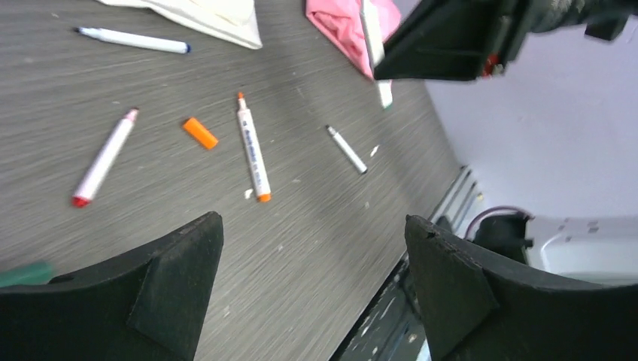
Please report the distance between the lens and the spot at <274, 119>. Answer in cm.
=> 35.9 cm
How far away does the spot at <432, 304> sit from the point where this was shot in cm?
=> 11.4 cm
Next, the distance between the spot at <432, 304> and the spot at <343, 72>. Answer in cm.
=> 41.7 cm
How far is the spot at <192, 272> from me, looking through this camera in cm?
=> 11.3 cm
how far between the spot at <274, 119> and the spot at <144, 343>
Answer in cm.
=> 29.9 cm
